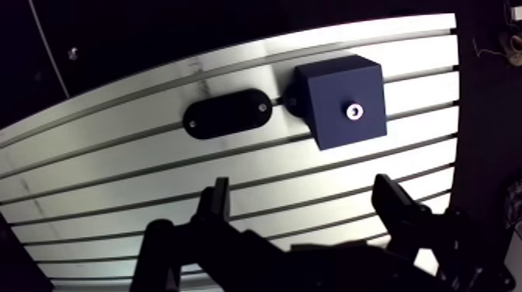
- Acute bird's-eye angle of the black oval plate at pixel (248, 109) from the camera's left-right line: 11°
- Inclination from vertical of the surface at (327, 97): 88°
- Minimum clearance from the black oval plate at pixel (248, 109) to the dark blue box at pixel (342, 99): 0.031 metres
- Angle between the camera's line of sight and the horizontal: 65°
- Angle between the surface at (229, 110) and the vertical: 84°
